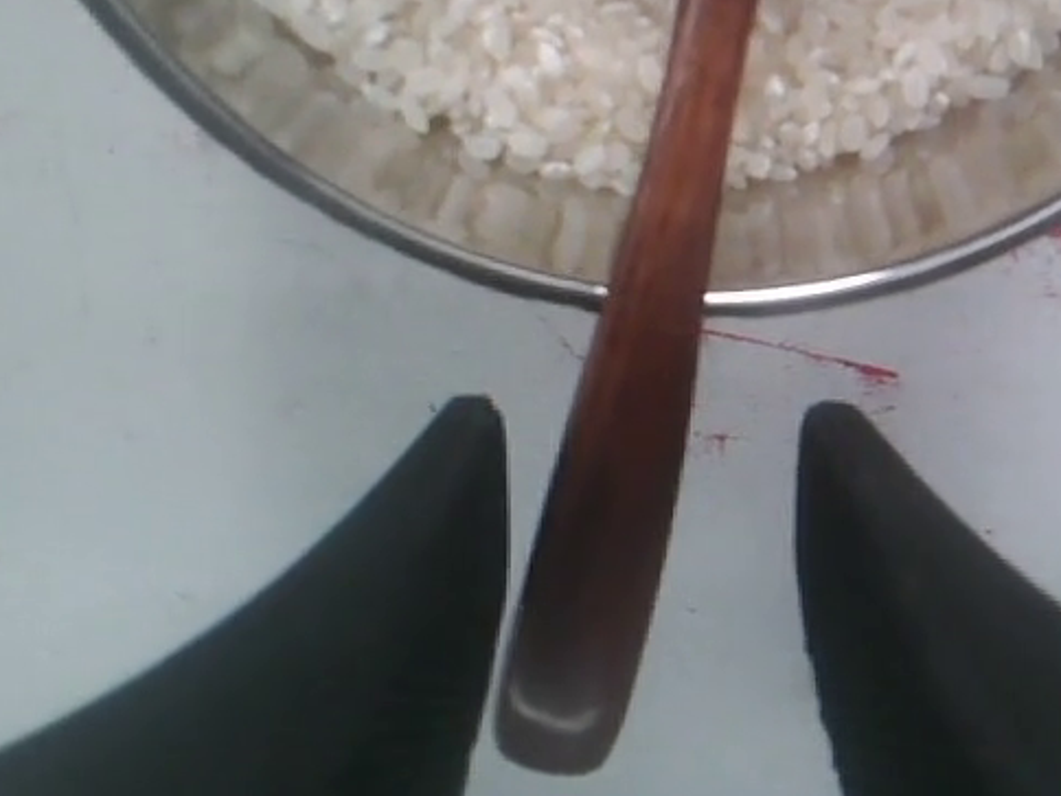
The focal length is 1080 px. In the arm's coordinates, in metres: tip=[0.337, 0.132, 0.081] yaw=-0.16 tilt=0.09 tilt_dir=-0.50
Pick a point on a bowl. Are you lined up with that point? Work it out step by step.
Bowl: pixel (375, 163)
Going straight down, the gripper lands at: (648, 526)
Error right in the picture ≈ -0.031 m
Error up in the picture ≈ 0.035 m
Picture right, in the arm's axes = (cos(yaw), sin(yaw)) = (cos(-0.16), sin(-0.16)) = (0.987, -0.159)
Picture up, in the arm's axes = (-sin(yaw), cos(yaw)) = (0.159, 0.987)
Move = error right × picture right + error up × picture up = -0.031 × (0.987, -0.159) + 0.035 × (0.159, 0.987) = (-0.025, 0.039) m
Target = tip + move = (0.337, 0.132) + (-0.025, 0.039) = (0.312, 0.171) m
Distance to move = √((-0.025)² + 0.039²) = 0.046 m
Lined up (within 0.02 m)? 0.046 ≥ 0.02, so no
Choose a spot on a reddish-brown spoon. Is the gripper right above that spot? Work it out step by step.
Reddish-brown spoon: pixel (603, 531)
Going straight down, the gripper lands at: (648, 526)
Error right in the picture ≈ -0.005 m
Error up in the picture ≈ 0.005 m
Picture right, in the arm's axes = (cos(yaw), sin(yaw)) = (cos(-0.16), sin(-0.16)) = (0.987, -0.159)
Picture up, in the arm's axes = (-sin(yaw), cos(yaw)) = (0.159, 0.987)
Move = error right × picture right + error up × picture up = -0.005 × (0.987, -0.159) + 0.005 × (0.159, 0.987) = (-0.004, 0.006) m
Target = tip + move = (0.337, 0.132) + (-0.004, 0.006) = (0.333, 0.138) m
Distance to move = √((-0.004)² + 0.006²) = 0.007 m
Lined up (within 0.02 m)? 0.007 < 0.02, so yes
